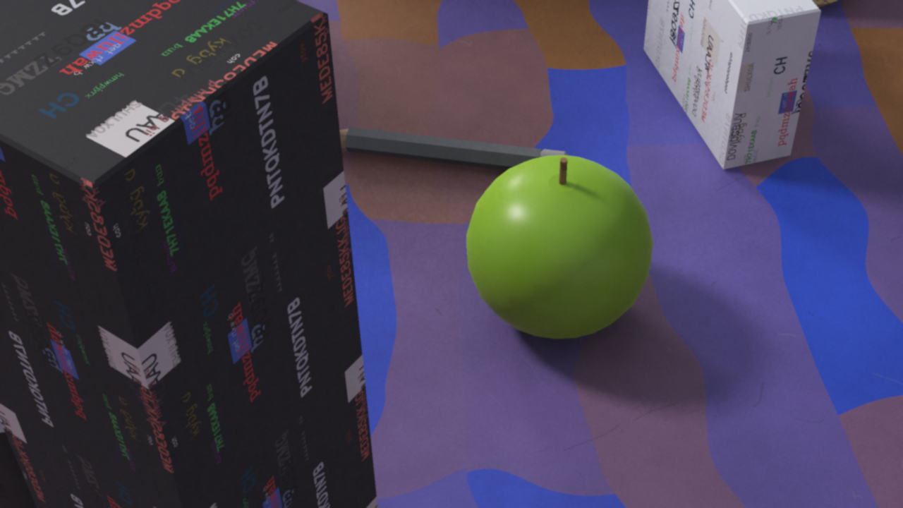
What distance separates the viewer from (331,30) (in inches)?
24.15

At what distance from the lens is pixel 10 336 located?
1.014 feet

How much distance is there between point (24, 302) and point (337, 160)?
0.250ft

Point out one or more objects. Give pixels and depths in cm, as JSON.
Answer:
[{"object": "box", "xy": [736, 70], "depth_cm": 50.5}]

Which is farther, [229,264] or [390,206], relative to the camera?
[390,206]

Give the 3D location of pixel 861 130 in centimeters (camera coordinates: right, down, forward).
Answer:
(17.3, -5.2, 55.5)

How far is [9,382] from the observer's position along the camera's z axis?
1.078ft

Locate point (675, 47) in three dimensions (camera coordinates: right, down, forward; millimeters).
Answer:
(95, -88, 560)

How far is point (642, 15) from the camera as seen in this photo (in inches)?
24.31

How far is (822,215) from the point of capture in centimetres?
51.8

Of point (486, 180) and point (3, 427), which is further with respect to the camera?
point (486, 180)

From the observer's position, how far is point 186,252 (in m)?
0.269

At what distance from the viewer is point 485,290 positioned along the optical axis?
45.3cm

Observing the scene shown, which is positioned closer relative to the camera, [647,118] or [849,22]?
[647,118]

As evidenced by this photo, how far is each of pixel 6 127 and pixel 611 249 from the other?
0.233m

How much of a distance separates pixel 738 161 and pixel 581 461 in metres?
0.164

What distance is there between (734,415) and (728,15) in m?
0.156

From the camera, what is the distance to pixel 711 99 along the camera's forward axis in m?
0.534
